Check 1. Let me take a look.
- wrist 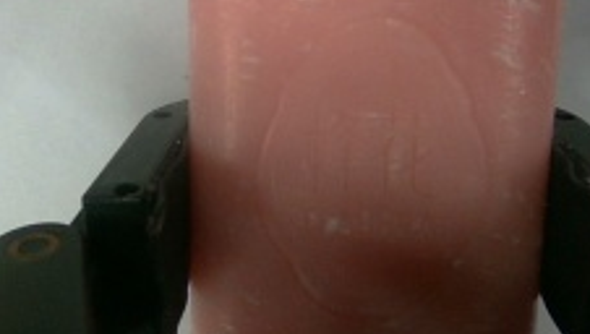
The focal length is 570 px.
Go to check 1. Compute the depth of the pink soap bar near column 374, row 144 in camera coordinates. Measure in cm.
7.0
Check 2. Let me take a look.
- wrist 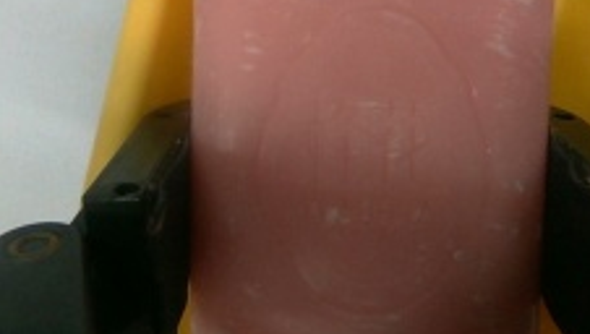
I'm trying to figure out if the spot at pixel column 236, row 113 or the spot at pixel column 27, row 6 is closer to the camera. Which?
spot at pixel column 236, row 113
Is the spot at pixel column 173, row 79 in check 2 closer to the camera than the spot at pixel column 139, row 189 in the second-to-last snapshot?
no
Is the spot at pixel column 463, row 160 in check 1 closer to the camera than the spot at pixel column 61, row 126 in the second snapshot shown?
yes
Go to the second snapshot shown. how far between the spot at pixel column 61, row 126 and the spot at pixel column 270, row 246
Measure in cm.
8.1
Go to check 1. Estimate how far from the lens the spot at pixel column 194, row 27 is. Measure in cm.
7.1
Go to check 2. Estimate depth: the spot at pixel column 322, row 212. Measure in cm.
7.1
